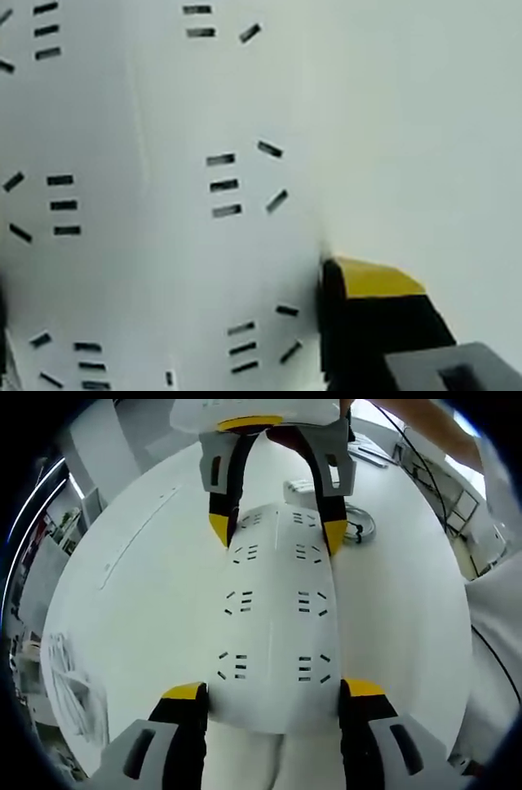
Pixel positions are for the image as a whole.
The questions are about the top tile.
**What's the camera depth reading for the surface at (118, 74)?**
9.1 cm

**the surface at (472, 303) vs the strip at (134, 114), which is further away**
The surface at (472, 303)

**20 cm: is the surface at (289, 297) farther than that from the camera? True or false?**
False

